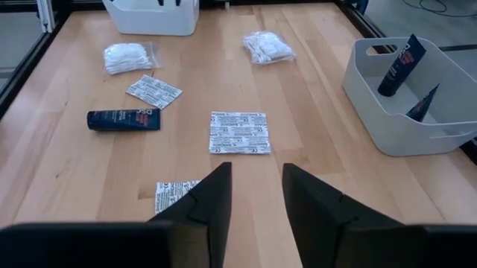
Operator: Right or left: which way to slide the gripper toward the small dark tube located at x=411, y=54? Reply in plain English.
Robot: Measured against the claw, the small dark tube located at x=411, y=54 lies right.
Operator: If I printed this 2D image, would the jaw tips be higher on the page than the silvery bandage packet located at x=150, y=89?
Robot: No.
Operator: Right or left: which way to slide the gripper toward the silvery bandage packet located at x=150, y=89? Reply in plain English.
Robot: Measured against the claw, the silvery bandage packet located at x=150, y=89 lies left.
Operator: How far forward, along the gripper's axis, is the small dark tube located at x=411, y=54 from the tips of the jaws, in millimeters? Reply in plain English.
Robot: In the gripper's forward direction, the gap from the tips to the small dark tube located at x=411, y=54 measures 292 mm.
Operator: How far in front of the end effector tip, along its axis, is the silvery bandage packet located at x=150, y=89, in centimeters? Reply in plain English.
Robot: Along where the gripper points, the separation between its tips and the silvery bandage packet located at x=150, y=89 is 33.8 cm.
